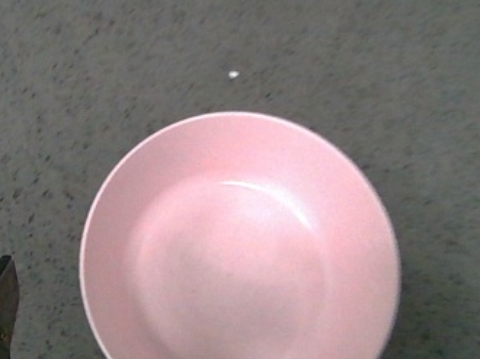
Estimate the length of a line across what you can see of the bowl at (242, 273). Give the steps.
True size: about 12.3 cm
Edges: (80, 273), (399, 273)
Size in the image = 399 - 80 = 319 px
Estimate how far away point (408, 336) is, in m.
0.253
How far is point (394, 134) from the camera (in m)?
0.288
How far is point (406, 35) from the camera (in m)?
0.309
